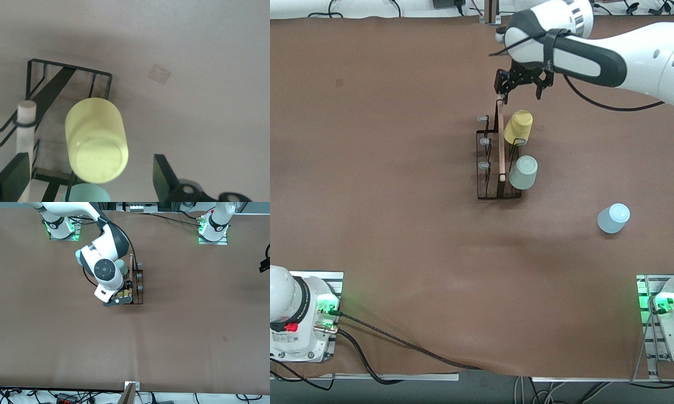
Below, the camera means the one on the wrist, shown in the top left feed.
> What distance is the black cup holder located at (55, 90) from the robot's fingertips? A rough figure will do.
0.10 metres
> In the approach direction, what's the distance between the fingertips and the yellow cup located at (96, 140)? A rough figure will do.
0.04 metres
